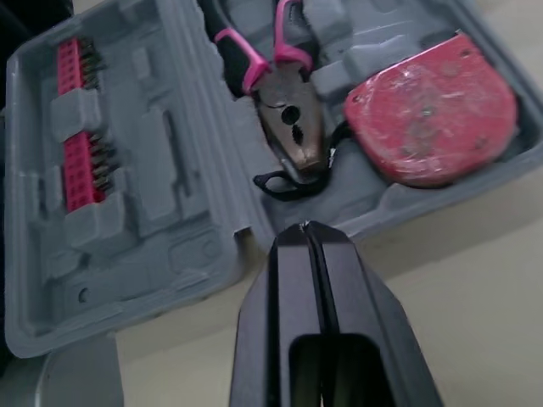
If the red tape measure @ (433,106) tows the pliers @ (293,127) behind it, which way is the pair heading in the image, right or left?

Right.

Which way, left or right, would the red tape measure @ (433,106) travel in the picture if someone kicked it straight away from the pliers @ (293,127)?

Right.

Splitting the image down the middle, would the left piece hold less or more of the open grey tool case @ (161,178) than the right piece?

More.

